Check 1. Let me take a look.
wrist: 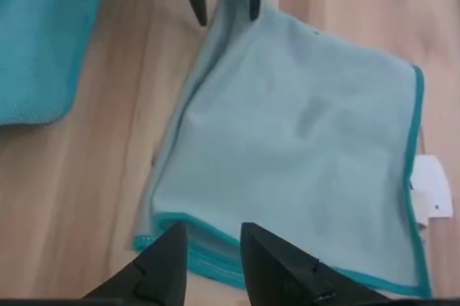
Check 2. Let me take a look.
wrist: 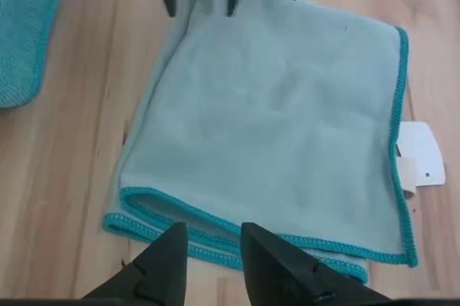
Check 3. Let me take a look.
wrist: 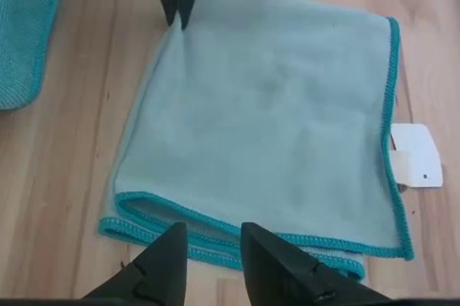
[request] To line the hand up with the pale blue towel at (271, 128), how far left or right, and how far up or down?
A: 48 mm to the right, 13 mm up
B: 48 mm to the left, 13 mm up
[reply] A
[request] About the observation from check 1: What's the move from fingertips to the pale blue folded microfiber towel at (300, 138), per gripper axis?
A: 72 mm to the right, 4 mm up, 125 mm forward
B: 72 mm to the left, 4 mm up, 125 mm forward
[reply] A
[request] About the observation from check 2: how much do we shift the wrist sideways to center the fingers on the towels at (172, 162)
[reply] 17 mm to the left
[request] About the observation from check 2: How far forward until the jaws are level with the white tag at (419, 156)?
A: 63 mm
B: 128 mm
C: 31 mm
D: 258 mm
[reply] B
